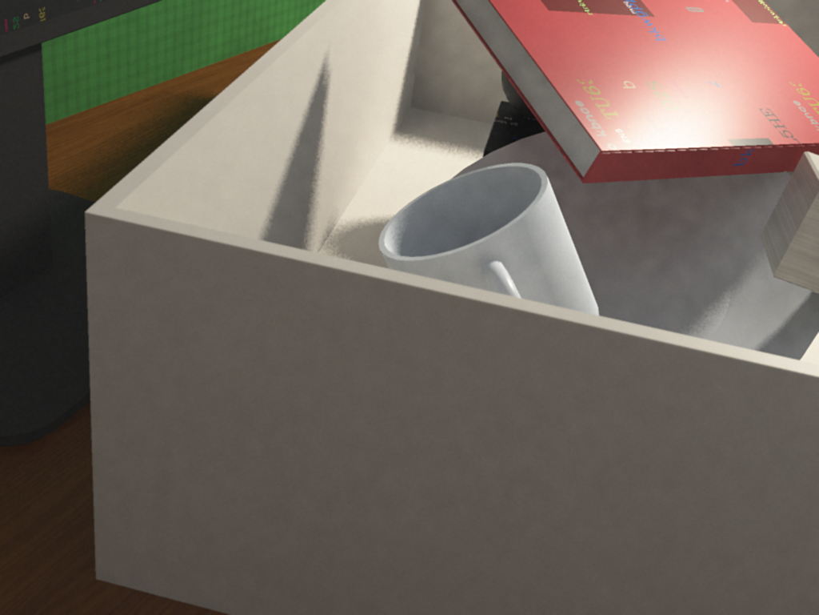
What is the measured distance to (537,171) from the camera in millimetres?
505

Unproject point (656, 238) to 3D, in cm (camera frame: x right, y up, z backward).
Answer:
(14.9, 4.2, -63.8)

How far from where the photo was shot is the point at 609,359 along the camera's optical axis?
0.335 m

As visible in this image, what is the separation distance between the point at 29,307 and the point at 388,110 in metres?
0.349

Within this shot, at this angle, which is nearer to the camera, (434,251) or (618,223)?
(434,251)

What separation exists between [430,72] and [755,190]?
371 millimetres

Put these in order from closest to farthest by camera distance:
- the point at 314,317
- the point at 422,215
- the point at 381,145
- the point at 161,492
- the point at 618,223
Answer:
the point at 314,317 → the point at 161,492 → the point at 422,215 → the point at 618,223 → the point at 381,145

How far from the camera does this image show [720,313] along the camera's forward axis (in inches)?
23.24

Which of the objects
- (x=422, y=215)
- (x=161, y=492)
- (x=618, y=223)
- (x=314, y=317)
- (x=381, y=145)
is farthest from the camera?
(x=381, y=145)

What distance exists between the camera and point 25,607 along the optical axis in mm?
420

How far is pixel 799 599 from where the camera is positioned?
1.201 ft

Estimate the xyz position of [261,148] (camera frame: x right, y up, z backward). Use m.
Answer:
(-0.071, 0.076, -0.508)

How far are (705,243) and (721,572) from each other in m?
0.298

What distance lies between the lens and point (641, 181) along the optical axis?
66.7 centimetres

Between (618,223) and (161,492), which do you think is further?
(618,223)

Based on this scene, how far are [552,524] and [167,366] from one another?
0.147 m

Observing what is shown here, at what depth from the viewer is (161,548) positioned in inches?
16.55

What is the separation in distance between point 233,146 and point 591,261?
0.257m

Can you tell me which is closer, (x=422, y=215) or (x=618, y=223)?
(x=422, y=215)

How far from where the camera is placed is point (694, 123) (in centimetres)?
57.7

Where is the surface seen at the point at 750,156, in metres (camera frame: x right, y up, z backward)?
(0.191, 0.084, -0.591)

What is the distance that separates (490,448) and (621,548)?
60 millimetres

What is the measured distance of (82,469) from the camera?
492 mm
